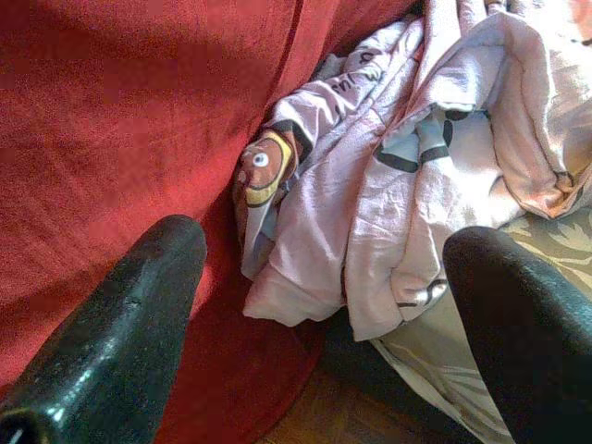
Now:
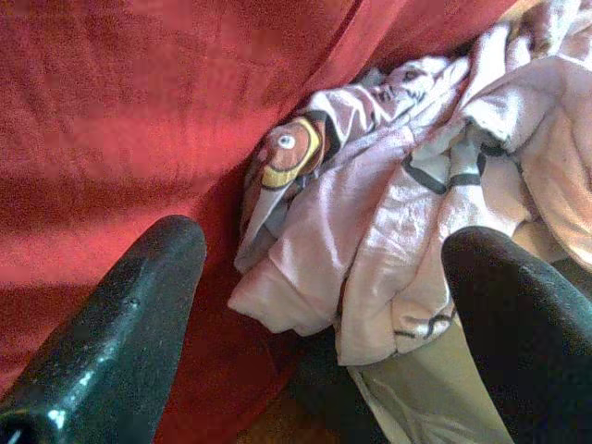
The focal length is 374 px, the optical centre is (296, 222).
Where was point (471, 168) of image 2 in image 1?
[438, 142]
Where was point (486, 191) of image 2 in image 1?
[456, 157]
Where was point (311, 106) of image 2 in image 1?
[276, 118]
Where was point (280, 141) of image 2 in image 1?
[255, 160]
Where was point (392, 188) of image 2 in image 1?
[368, 177]
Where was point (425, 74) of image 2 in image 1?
[380, 52]
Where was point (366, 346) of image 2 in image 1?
[375, 321]
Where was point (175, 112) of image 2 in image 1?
[154, 186]
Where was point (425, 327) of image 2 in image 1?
[424, 295]
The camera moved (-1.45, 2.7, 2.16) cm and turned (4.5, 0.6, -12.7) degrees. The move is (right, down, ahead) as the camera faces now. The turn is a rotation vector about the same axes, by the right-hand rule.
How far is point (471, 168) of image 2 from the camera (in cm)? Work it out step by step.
Match in image 1: (438, 142)
Lens distortion: small
With the camera's turn undone = (438, 142) rotated by (-4.5, -0.6, 12.7) degrees = (443, 204)
Disparity in y = 204 − 168 = 36 px
Pixels from centre = 204 − 222 = -18 px
Depth = (focal length × move down − pixels from centre × move ahead) ÷ disparity = (374 × 2.7 − (-18) × 2.16) ÷ 36 = (1009.8 − (-38.88)) ÷ 36 = 1048.68 ÷ 36 = 29.1 cm
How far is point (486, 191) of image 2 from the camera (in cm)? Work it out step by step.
Match in image 1: (456, 157)
Lens distortion: small
With the camera's turn undone = (456, 157) rotated by (-4.5, -0.6, 12.7) degrees = (457, 223)
Disparity in y = 223 − 191 = 32 px
Pixels from centre = 223 − 222 = 1 px
Depth = (focal length × move down − pixels from centre × move ahead) ÷ disparity = (374 × 2.7 − 1 × 2.16) ÷ 32 = (1009.8 − 2.16) ÷ 32 = 1007.64 ÷ 32 = 31.5 cm
